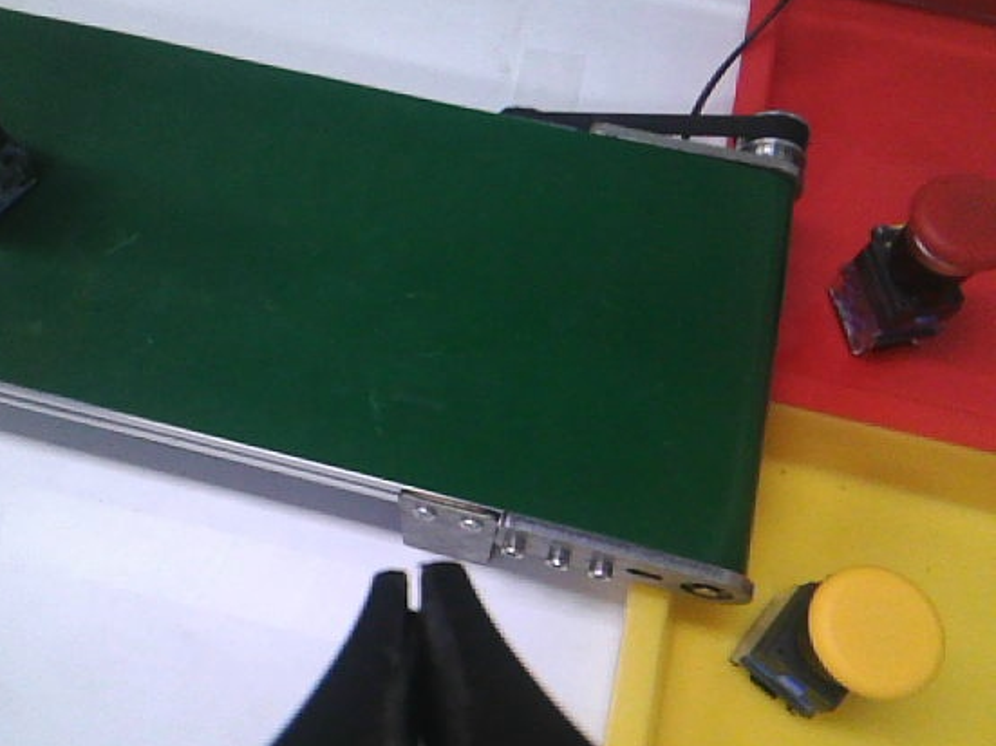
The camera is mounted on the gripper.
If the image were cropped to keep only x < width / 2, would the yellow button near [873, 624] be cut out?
Yes.
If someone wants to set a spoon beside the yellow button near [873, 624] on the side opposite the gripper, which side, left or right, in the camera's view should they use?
Right.
